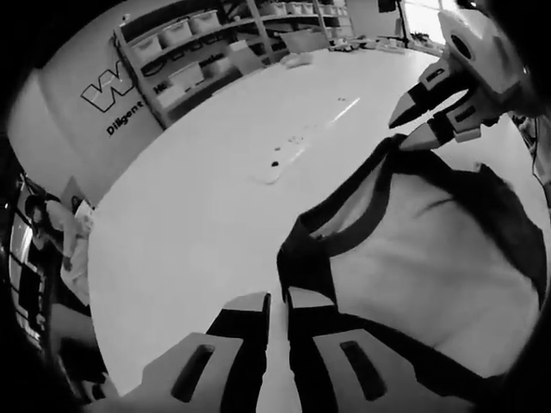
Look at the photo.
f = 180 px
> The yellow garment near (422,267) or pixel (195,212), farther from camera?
pixel (195,212)
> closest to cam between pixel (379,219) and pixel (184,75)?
pixel (379,219)
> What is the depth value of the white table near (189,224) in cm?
22.7 cm
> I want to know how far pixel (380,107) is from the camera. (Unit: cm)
27.8 cm
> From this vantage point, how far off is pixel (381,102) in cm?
28.8 cm
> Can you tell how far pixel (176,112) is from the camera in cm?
163.2 cm
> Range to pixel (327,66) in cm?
53.2 cm
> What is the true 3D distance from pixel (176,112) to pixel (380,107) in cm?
211.0 cm
